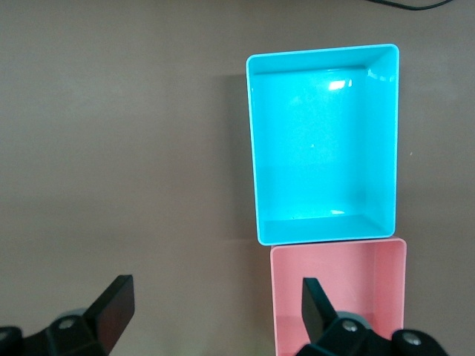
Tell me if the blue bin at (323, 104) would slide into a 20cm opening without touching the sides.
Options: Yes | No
No
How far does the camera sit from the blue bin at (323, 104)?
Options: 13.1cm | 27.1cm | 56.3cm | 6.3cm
56.3cm
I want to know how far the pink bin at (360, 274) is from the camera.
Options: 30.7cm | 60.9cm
60.9cm
